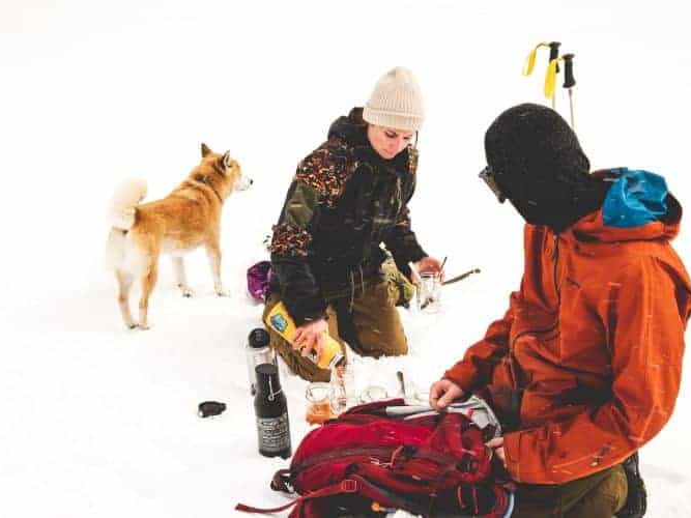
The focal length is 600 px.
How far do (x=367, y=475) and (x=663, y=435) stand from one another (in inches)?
57.3

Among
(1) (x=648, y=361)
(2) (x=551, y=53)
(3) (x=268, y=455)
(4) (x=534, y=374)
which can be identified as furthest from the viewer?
(2) (x=551, y=53)

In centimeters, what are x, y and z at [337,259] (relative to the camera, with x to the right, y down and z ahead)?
(-4, 0, 319)

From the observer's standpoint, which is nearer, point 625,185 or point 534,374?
point 625,185

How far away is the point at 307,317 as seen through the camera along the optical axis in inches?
109

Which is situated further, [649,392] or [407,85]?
[407,85]

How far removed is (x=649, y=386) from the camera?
1.42 metres

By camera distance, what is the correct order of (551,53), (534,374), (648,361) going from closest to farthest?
(648,361), (534,374), (551,53)

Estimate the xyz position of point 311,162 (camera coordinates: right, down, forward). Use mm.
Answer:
(-160, -453, 2830)

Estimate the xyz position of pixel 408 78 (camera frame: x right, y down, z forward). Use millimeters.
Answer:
(279, -798, 2661)

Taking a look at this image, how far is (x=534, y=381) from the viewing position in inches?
71.5

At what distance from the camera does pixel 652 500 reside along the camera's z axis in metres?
2.19

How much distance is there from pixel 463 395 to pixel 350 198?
48.1 inches

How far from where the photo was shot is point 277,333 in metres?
3.26

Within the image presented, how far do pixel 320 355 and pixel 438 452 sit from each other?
3.49 ft

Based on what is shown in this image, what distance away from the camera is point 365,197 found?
2.97 meters

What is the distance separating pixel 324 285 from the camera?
3.24 m

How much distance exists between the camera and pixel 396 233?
3.41 metres

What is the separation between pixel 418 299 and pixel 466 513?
218 cm

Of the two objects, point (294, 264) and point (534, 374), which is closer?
point (534, 374)

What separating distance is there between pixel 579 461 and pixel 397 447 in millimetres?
572

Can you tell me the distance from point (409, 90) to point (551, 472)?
1.68 metres

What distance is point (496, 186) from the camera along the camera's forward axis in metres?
1.65
